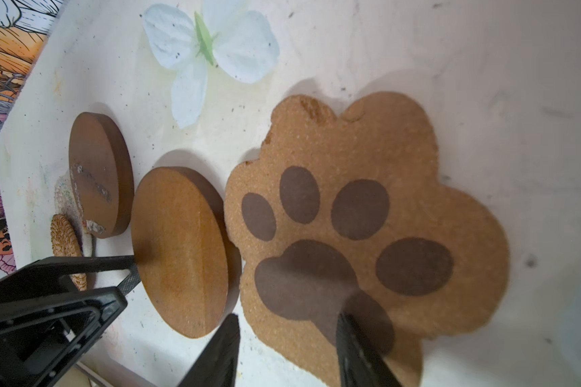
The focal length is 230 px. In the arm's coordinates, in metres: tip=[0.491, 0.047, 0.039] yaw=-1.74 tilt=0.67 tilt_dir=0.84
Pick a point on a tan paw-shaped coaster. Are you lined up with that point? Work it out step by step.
Tan paw-shaped coaster: at (351, 233)
Spot straight below the gripper: (303, 306)
Gap right in the image ≈ 0.022 m
Gap up in the image ≈ 0.037 m
Image right, in the arm's axes = (cos(yaw), sin(yaw)) = (cos(-1.74), sin(-1.74)) = (-0.168, -0.986)
Image up, in the arm's axes = (-sin(yaw), cos(yaw)) = (0.986, -0.168)
Move = gap right · image right + gap up · image up = 0.022 · (-0.168, -0.986) + 0.037 · (0.986, -0.168) = (0.033, -0.028) m
New position = tip + move = (0.491, 0.047) + (0.033, -0.028) = (0.524, 0.019) m
Distance to move = √(0.033² + (-0.028)²) = 0.043 m
Lined up (within 0.02 m)? 0.043 ≥ 0.02, so no
